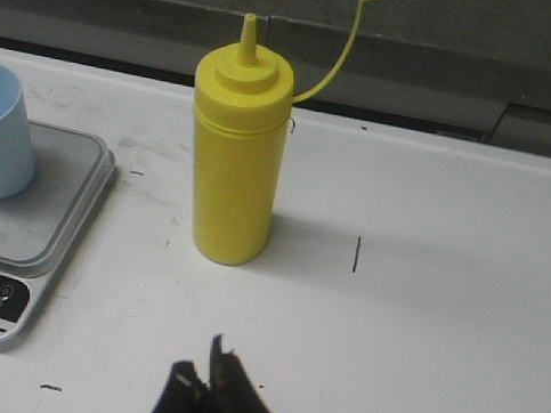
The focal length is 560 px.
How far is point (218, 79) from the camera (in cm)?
33.4
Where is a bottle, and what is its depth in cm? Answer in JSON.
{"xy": [244, 82], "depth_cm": 32.5}
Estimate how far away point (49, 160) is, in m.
0.473
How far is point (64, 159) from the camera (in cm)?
47.3
